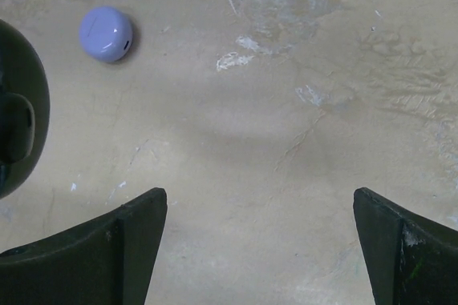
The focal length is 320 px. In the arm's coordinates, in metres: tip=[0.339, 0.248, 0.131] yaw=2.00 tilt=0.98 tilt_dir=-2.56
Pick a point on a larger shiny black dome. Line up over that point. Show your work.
Larger shiny black dome: pixel (16, 126)
Going straight down, the gripper lands at: (291, 190)
Offset right in the image ~ -0.041 m
Offset up in the image ~ 0.020 m
Image right, in the arm's axes = (cos(yaw), sin(yaw)) = (cos(2.00), sin(2.00)) = (-0.416, 0.909)
Image up, in the arm's axes = (-sin(yaw), cos(yaw)) = (-0.909, -0.416)
Move = offset right * image right + offset up * image up = -0.041 * (-0.416, 0.909) + 0.020 * (-0.909, -0.416) = (-0.001, -0.046) m
Target = tip + move = (0.339, 0.248) + (-0.001, -0.046) = (0.338, 0.202) m
Length of the move = sqrt((-0.001)**2 + (-0.046)**2) = 0.046 m
Lined up before the move (within 0.02 m)? 0.046 >= 0.02, so no
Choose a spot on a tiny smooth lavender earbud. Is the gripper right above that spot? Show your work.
Tiny smooth lavender earbud: pixel (107, 34)
Going straight down, the gripper lands at: (291, 190)
Offset right in the image ~ -0.158 m
Offset up in the image ~ 0.140 m
Image right, in the arm's axes = (cos(yaw), sin(yaw)) = (cos(2.00), sin(2.00)) = (-0.416, 0.909)
Image up, in the arm's axes = (-sin(yaw), cos(yaw)) = (-0.909, -0.416)
Move = offset right * image right + offset up * image up = -0.158 * (-0.416, 0.909) + 0.140 * (-0.909, -0.416) = (-0.062, -0.202) m
Target = tip + move = (0.339, 0.248) + (-0.062, -0.202) = (0.277, 0.046) m
Length of the move = sqrt((-0.062)**2 + (-0.202)**2) = 0.211 m
Lined up (within 0.02 m)? 0.211 >= 0.02, so no
